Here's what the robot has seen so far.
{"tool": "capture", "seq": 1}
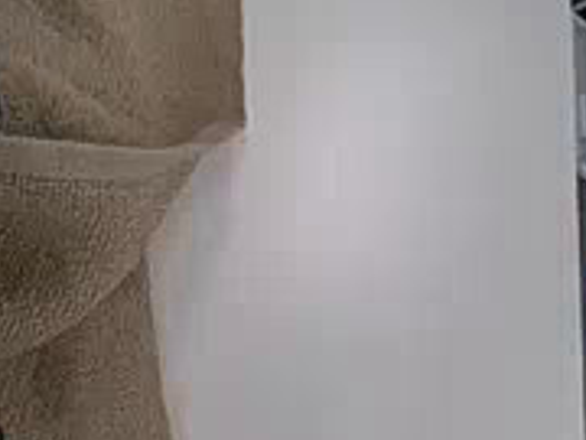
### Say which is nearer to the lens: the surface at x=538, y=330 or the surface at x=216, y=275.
the surface at x=216, y=275

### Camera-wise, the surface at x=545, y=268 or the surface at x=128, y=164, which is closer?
the surface at x=128, y=164

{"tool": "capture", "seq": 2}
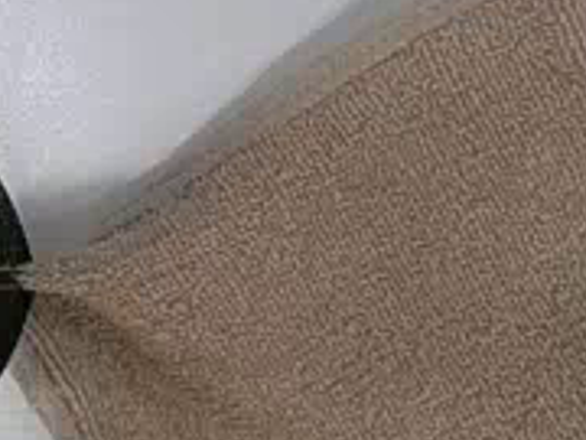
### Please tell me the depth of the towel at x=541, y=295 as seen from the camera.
8.6 in

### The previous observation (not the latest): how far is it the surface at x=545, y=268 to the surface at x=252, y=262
8.3 in

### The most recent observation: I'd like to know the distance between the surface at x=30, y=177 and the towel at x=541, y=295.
6.1 in

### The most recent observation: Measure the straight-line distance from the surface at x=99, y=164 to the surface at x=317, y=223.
2.5 in

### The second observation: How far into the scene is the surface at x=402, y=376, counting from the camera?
8.5 in

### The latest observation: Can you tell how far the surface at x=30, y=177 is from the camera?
7.7 in

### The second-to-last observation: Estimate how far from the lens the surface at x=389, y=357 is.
13.0 in

